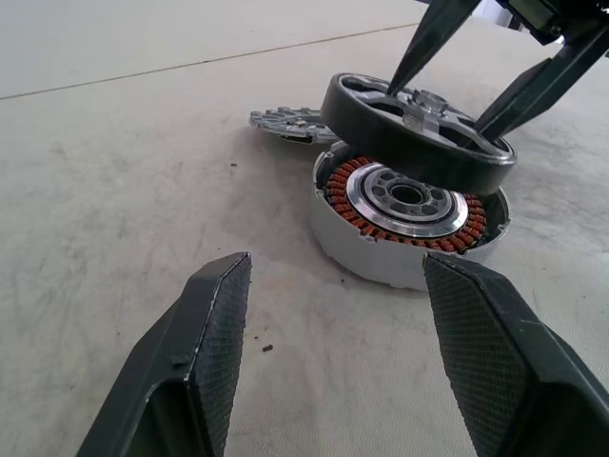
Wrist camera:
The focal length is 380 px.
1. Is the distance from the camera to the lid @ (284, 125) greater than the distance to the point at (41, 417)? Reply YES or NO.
YES
